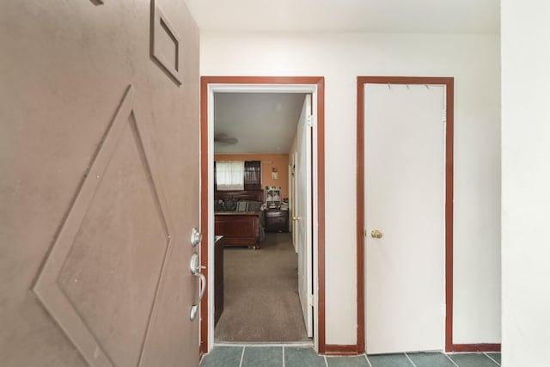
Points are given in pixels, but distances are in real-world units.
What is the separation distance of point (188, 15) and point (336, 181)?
4.46 ft

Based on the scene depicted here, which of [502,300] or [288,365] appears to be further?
[288,365]

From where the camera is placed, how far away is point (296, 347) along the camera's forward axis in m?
1.78

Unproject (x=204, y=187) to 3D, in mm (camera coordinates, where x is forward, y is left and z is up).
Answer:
(1777, 560, -34)

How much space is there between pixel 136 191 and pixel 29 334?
328mm

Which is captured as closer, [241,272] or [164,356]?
[164,356]

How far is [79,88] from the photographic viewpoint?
42cm

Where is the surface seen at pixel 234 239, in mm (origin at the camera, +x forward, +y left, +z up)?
(4660, 846, -1158)

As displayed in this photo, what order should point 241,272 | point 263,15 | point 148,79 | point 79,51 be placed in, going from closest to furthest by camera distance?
point 79,51 < point 148,79 < point 263,15 < point 241,272

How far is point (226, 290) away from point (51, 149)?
2759mm

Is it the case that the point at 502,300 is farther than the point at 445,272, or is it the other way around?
the point at 445,272

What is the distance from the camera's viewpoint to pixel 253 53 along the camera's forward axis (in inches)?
68.6

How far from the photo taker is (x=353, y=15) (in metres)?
1.57

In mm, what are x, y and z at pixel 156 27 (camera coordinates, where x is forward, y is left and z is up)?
(678, 356, 469)

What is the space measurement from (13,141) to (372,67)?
201 centimetres

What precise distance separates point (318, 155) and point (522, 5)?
3.96 ft

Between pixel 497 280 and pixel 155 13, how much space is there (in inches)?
105

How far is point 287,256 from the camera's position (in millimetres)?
4160

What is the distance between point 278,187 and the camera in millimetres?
7336

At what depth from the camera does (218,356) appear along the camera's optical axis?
5.61 feet

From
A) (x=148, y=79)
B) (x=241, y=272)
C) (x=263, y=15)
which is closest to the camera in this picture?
(x=148, y=79)

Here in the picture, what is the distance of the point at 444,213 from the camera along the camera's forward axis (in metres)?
1.74

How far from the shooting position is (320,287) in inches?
68.2
